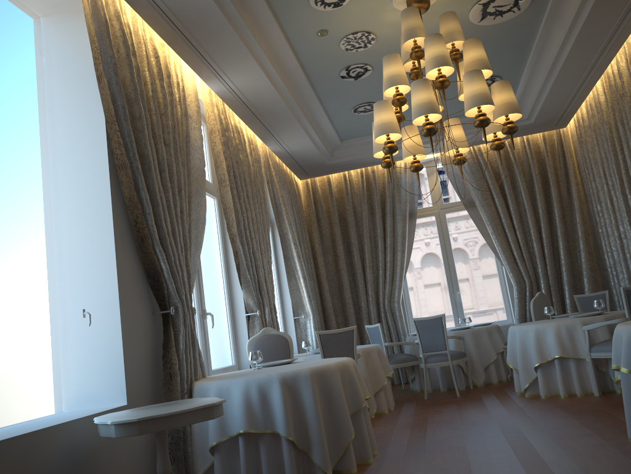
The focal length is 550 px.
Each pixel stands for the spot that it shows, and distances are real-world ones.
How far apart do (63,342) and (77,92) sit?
203cm

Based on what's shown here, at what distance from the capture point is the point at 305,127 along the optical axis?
8.17 metres

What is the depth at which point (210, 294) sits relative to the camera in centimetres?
702

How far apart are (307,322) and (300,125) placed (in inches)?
131

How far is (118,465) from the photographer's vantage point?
3.79 m

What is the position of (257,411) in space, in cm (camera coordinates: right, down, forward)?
(-43, 130, 409)

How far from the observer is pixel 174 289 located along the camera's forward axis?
4.60 metres

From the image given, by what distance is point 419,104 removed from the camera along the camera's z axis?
15.5 ft

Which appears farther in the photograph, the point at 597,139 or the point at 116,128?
the point at 597,139

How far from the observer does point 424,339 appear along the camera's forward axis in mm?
7592

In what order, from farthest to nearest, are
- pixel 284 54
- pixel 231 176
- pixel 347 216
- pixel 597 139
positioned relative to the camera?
pixel 347 216
pixel 597 139
pixel 231 176
pixel 284 54

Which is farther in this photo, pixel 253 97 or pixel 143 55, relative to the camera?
pixel 253 97

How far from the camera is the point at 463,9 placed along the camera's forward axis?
6.00 metres

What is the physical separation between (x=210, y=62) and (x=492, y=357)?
18.6 feet

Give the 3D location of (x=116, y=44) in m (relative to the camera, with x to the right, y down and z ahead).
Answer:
(-1.69, -1.64, 4.66)

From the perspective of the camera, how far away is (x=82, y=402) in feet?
13.4

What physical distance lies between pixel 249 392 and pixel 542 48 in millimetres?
5786

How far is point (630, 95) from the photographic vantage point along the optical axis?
7.21 m

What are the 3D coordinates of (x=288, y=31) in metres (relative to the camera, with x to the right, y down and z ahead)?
(-0.29, -2.23, 5.94)

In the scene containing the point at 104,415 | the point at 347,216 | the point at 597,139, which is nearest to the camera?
the point at 104,415

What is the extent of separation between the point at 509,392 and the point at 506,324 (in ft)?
9.43

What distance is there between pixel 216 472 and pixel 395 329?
6115 millimetres

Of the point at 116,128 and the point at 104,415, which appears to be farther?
the point at 116,128
